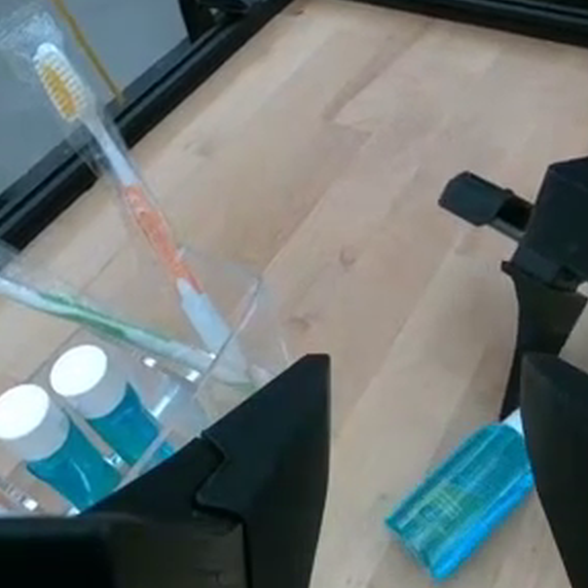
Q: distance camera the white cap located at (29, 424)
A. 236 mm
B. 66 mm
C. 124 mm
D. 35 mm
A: A.
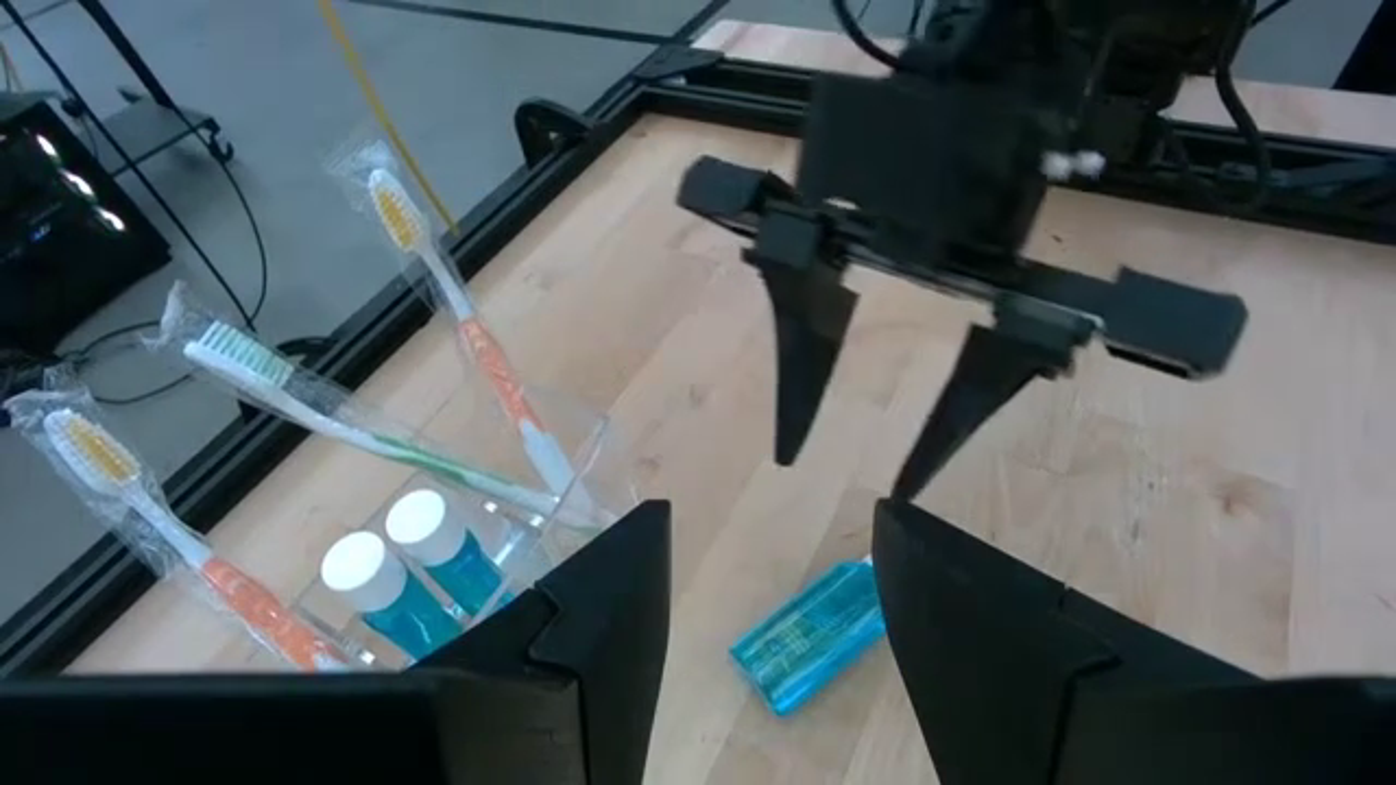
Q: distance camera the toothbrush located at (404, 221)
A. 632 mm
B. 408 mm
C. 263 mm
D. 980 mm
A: C.
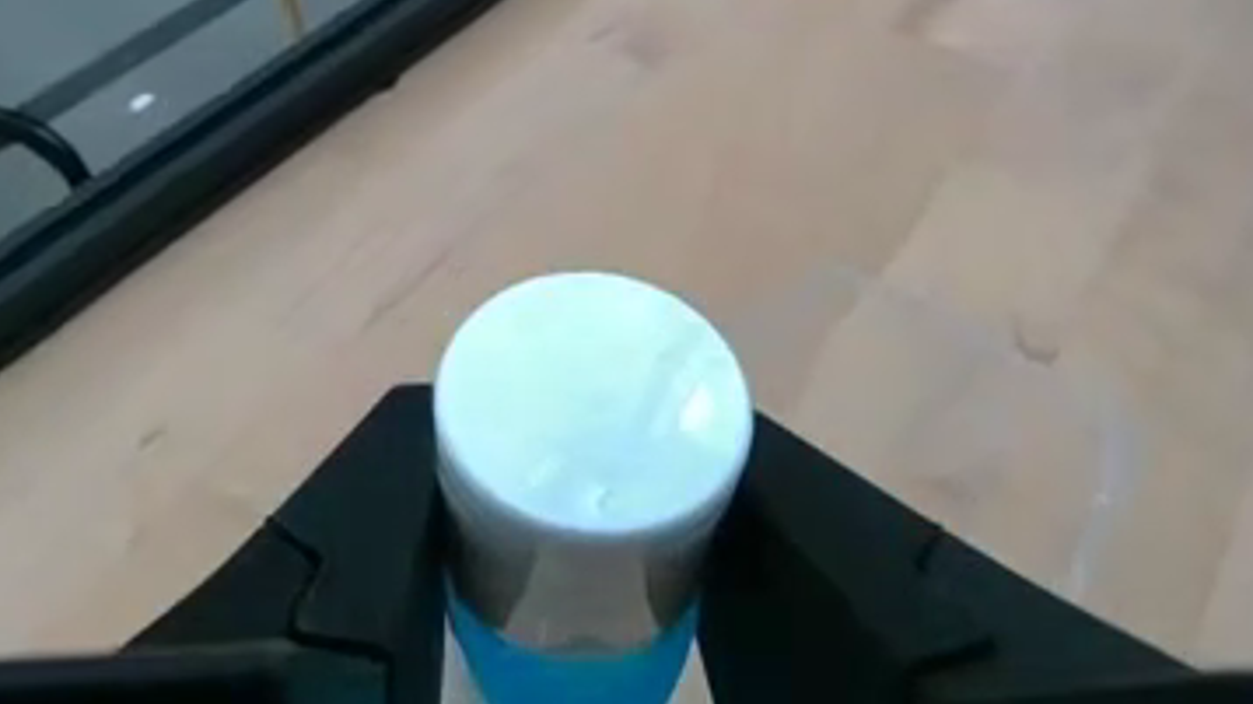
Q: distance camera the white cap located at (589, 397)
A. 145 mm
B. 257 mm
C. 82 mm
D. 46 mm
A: C.
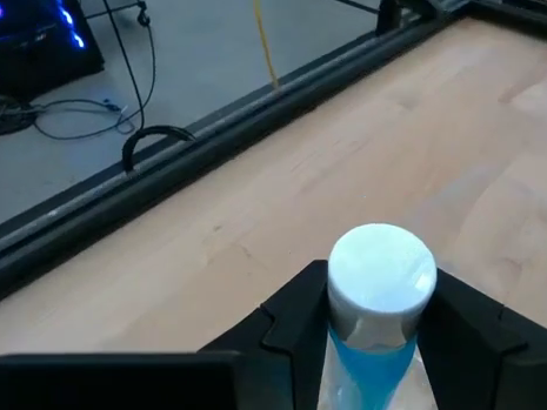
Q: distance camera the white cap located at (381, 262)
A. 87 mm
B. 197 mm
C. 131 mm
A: A.
